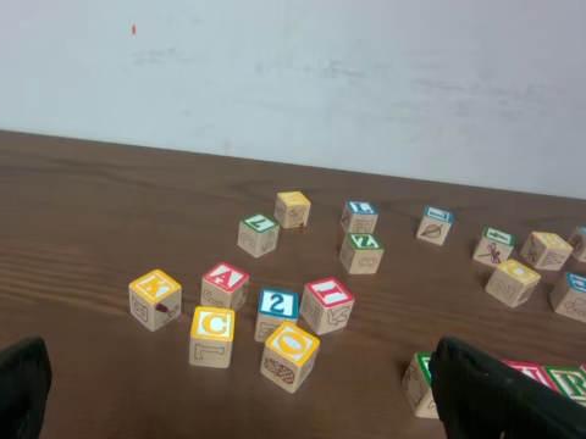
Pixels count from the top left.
Horizontal alignment with the cube at (154, 290) requires moving which way, left or right?
Left
How much more forward travel do the fingers need to be level with the cube at (154, 290), in cm?
18 centimetres
